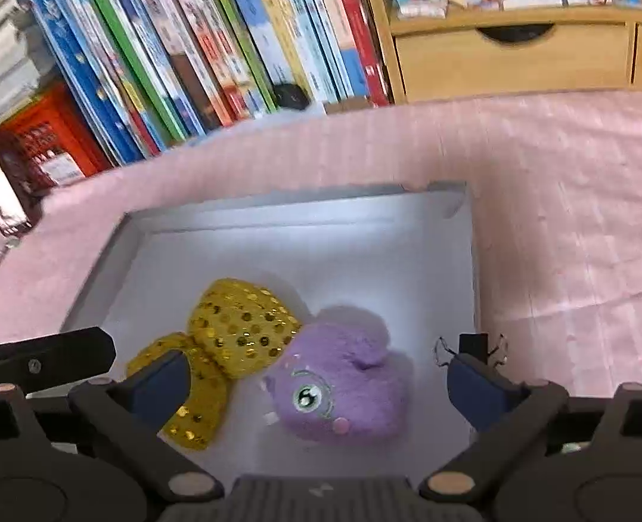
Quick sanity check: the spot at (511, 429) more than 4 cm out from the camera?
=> Yes
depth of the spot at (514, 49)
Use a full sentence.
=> Relative to the camera, the spot at (514, 49) sits at a depth of 34.7 cm.
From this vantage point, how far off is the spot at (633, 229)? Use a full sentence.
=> The camera is separated from the spot at (633, 229) by 25.4 cm.
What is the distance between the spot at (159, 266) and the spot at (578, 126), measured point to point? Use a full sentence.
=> Going straight from the spot at (159, 266) to the spot at (578, 126) covers 38.8 cm.
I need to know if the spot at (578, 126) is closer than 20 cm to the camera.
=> No
